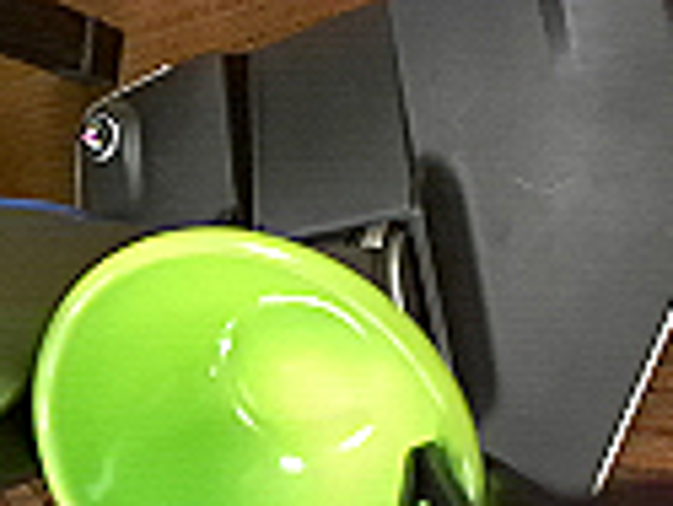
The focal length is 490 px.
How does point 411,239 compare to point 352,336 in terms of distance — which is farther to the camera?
point 411,239

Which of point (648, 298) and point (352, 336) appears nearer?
point (352, 336)

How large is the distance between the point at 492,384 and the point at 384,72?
0.311 metres

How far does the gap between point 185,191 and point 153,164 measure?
0.061m

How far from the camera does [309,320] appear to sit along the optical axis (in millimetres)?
155

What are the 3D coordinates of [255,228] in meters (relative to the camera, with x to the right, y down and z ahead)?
(-0.083, -0.025, 0.515)

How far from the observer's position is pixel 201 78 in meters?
0.544

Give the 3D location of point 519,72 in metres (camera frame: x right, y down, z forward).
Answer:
(0.149, -0.148, 0.386)

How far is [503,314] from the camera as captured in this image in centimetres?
36.6

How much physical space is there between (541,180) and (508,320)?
0.112 meters

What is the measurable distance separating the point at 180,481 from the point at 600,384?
0.964ft

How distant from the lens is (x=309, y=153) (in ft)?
1.668

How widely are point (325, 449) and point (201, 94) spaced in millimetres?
467

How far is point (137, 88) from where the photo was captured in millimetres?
589

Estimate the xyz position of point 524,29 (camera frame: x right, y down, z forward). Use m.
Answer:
(0.154, -0.184, 0.387)

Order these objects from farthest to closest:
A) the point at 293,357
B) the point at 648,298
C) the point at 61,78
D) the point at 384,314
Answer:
the point at 61,78
the point at 648,298
the point at 293,357
the point at 384,314

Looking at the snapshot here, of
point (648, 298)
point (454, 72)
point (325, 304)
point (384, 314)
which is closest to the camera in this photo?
point (384, 314)

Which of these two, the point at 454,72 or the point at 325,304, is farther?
the point at 454,72

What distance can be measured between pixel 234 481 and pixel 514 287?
0.878ft

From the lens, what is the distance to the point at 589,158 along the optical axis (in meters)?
0.356

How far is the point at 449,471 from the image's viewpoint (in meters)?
0.113

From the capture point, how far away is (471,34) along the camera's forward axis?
1.332 feet

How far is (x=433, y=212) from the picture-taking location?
399mm
